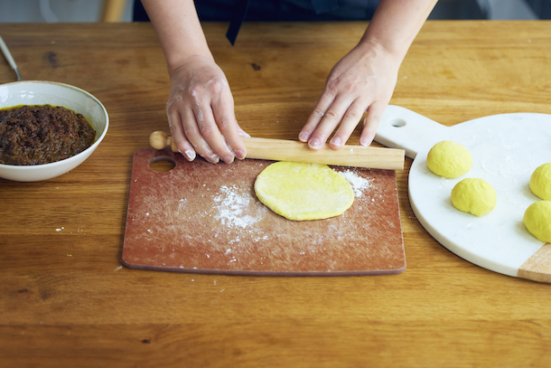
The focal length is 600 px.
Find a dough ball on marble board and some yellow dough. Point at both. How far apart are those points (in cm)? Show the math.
Dough ball on marble board: at (449, 159), depth ≈ 71.0 cm
Yellow dough: at (303, 191), depth ≈ 70.7 cm
Difference across the image ≈ 17.5 cm
Depth difference = 71.0 − 70.7 = 0.3 cm
Straight-line distance = √(difference across the image² + depth difference²) = √(17.5² + 0.3²) = 17.5 cm
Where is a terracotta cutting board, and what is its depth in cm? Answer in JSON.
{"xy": [247, 227], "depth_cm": 67.5}
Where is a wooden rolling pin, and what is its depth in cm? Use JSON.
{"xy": [306, 153], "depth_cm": 73.2}
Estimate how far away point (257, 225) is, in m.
0.68
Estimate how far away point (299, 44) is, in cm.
96.0
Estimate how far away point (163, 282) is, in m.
0.63
